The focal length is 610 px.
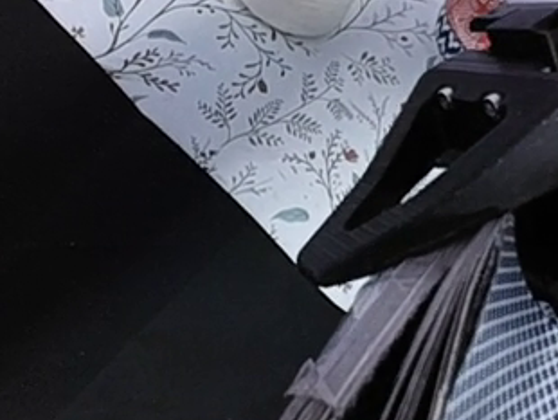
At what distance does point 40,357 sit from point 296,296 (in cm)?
15.3

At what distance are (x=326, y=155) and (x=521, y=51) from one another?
27.2 centimetres

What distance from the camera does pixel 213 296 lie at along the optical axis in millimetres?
345

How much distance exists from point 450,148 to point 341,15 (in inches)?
12.44

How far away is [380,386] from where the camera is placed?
110 mm

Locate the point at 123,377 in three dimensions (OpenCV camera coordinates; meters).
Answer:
(-0.081, 0.086, 0.303)

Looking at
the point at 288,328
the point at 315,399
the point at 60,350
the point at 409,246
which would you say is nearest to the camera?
the point at 315,399

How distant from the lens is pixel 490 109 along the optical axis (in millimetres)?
147

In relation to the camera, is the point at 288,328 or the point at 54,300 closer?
the point at 54,300

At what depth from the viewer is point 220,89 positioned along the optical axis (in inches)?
16.18

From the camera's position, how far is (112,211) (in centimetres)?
34.0

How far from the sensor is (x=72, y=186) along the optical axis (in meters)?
0.336

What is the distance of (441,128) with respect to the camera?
0.171 metres

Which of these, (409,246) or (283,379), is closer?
(409,246)

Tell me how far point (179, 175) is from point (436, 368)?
28.0cm

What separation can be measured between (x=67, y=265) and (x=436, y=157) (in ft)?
0.716

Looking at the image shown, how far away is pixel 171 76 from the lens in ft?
1.305

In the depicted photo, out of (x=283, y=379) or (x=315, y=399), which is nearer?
(x=315, y=399)

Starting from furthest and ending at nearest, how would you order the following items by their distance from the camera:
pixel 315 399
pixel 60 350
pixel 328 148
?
pixel 328 148, pixel 60 350, pixel 315 399

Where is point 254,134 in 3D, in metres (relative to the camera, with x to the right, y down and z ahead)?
(-0.016, -0.050, 0.408)

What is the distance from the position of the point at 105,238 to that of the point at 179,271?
0.148 ft

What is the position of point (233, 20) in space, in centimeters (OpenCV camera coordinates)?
(-3.6, -14.0, 44.2)

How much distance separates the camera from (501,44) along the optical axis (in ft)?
0.533
